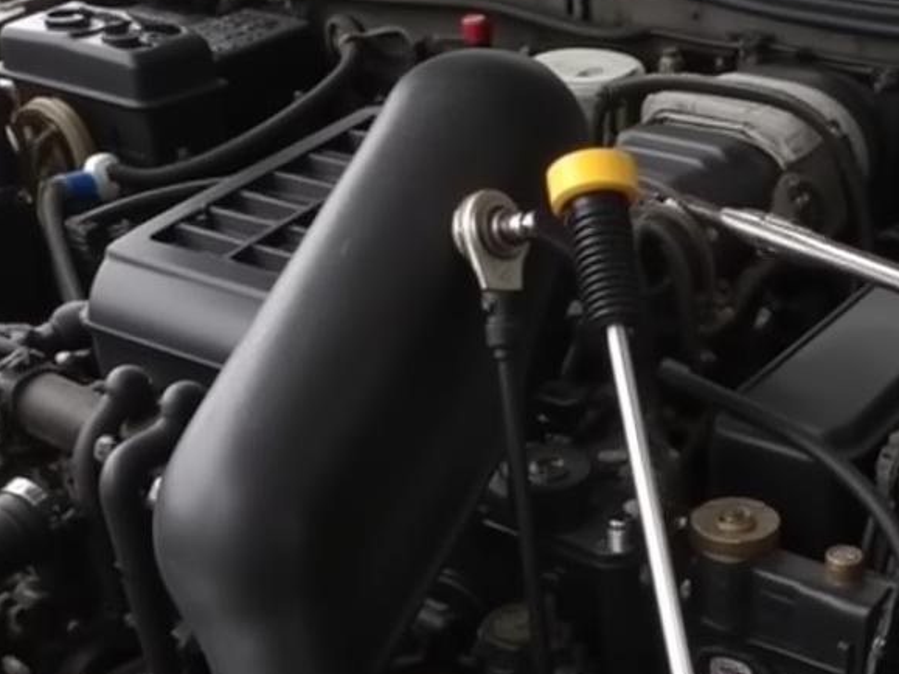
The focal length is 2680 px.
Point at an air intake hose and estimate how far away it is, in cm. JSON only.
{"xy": [354, 440], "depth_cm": 134.7}
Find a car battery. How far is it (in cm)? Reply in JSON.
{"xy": [162, 70], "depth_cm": 184.2}
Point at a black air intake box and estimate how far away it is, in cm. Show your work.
Position in the image: (211, 258)
Edge pixels: (101, 367), (374, 112)
Size in pixels = sqrt((374 - 101)^2 + (367 - 112)^2) = 374 px
Actual size ≈ 22.2 cm
Depth = focal length * actual size / size in pixels = 2680 * 22.2 / 374 = 159.1 cm
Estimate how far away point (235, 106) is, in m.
1.926
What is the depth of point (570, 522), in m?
1.462
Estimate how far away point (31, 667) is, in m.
1.668
